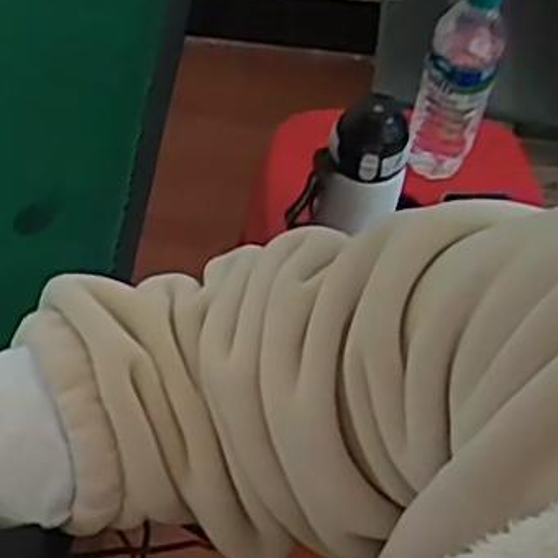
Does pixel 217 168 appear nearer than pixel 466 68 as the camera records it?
No

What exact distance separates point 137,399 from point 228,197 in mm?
1214

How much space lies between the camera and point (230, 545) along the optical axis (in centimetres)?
42.7

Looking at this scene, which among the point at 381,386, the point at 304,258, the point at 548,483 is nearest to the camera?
the point at 548,483

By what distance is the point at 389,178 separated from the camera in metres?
0.83

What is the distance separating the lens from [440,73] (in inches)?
35.29

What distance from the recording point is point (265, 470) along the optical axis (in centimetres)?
39.2

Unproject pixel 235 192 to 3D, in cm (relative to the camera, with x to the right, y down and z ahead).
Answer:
(-7.2, -14.2, 159.3)

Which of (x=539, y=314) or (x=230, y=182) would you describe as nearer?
(x=539, y=314)

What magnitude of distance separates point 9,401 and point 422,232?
0.18m

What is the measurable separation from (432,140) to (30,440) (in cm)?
66.3

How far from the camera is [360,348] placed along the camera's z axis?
350 millimetres

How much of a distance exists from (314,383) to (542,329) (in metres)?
0.10

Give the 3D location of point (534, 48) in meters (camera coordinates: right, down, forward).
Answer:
(0.296, -0.268, 1.162)

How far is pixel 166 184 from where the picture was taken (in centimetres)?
158.3

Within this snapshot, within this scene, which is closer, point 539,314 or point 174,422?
point 539,314

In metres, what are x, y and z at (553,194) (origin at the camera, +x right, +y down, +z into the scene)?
(0.391, -0.120, 1.414)

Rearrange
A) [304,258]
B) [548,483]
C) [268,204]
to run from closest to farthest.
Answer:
1. [548,483]
2. [304,258]
3. [268,204]

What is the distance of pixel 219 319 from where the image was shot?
402mm

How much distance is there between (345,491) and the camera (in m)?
0.38

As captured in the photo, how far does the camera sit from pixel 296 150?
3.615 feet

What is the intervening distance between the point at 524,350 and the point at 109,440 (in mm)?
187
